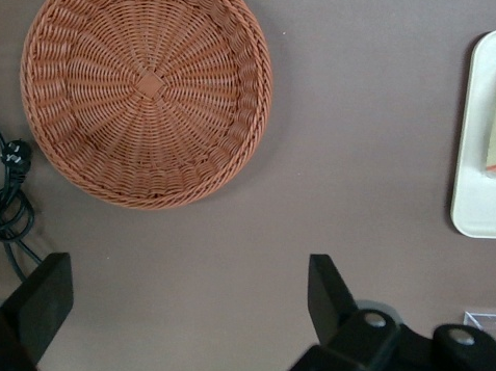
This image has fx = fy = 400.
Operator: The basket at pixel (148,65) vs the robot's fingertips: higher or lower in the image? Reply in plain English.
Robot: The basket at pixel (148,65) is higher in the image.
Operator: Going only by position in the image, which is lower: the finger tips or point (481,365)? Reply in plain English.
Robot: Point (481,365) is lower in the image.
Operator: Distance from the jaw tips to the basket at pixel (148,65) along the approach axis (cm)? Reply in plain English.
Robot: The remaining forward travel before the fingers are even with the basket at pixel (148,65) is 34.9 cm.
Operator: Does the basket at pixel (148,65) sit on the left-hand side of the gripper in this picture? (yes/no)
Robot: yes
